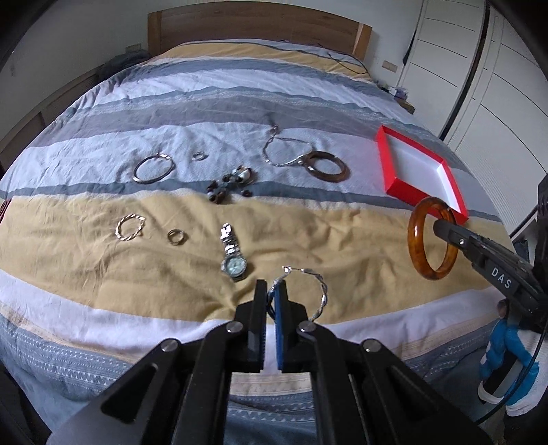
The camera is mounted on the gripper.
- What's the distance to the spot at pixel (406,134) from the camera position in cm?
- 51.4 cm.
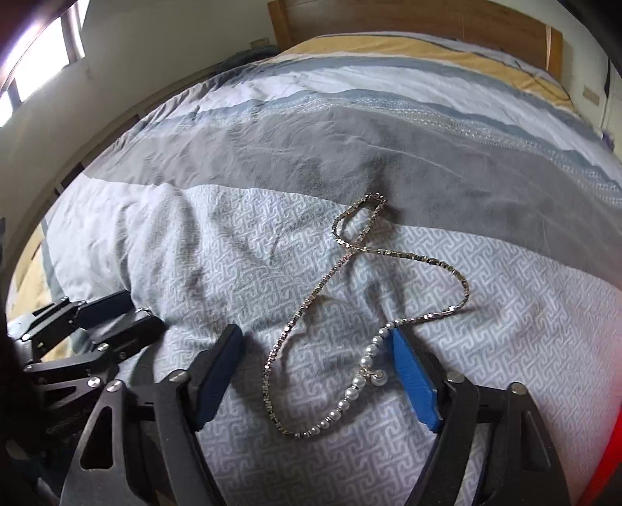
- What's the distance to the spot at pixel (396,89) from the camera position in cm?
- 29.2 cm.
